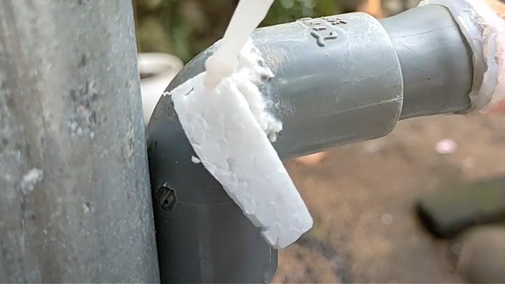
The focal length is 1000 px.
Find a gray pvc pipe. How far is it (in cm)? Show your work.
Location: (312, 116)
Opposite edges: (157, 236), (449, 13)
Size in the image = sqrt((449 - 157)^2 + (236 - 13)^2) = 367 px
Real size: about 9.6 cm
Distance from the camera = focal length * real size / size in the image = 1000 * 9.6 / 367 = 26.2 cm
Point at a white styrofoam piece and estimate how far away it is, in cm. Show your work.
Location: (241, 154)
Opposite edges: (195, 77), (294, 241)
Size in the image = sqrt((294 - 195)^2 + (241 - 77)^2) = 192 px
Real size: about 4.6 cm
Distance from the camera = focal length * real size / size in the image = 1000 * 4.6 / 192 = 24.0 cm
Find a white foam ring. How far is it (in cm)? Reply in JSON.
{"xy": [491, 44], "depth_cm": 27.2}
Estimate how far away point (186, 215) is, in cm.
25.9
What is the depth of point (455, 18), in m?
0.28
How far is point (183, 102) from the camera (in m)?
0.24
